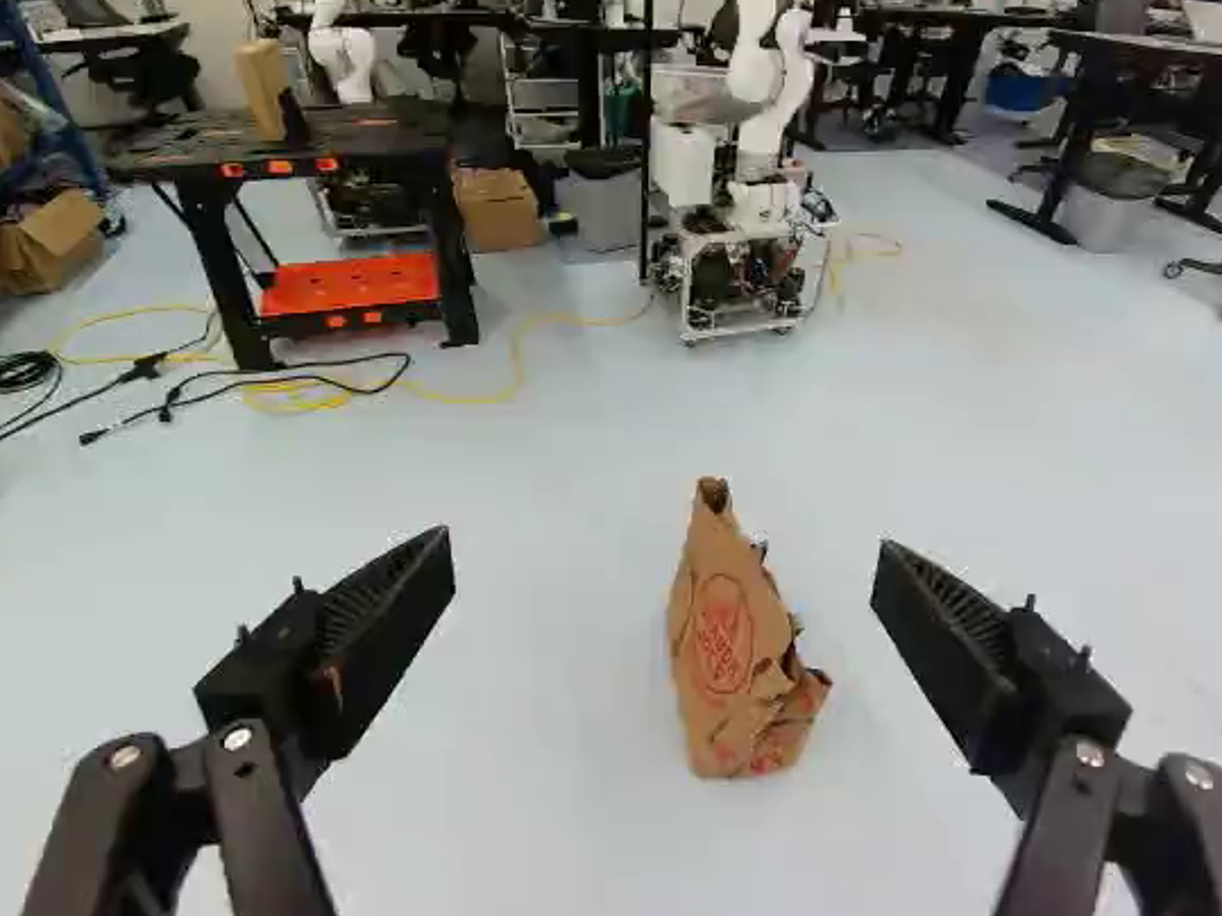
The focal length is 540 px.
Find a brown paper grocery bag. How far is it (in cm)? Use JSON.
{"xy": [749, 699], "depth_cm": 80.0}
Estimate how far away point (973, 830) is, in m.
0.840
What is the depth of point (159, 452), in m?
1.429
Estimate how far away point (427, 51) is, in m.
3.857
